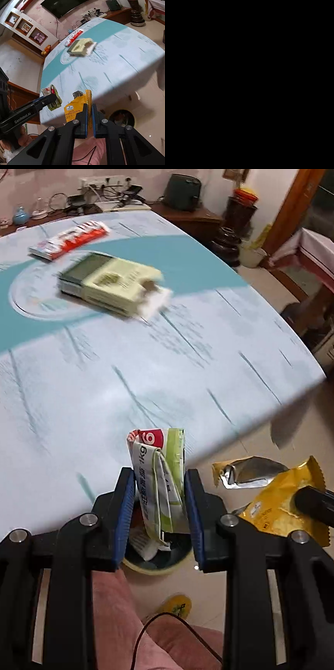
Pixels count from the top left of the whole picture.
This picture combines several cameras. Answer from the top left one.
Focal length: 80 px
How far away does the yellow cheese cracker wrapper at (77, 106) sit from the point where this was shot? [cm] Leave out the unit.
13

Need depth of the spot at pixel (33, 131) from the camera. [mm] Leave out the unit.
1379

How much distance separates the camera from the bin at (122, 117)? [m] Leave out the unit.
0.58

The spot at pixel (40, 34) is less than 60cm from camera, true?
No.

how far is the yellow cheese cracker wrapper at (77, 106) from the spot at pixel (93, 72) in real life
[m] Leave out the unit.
0.16

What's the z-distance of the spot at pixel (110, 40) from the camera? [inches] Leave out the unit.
11

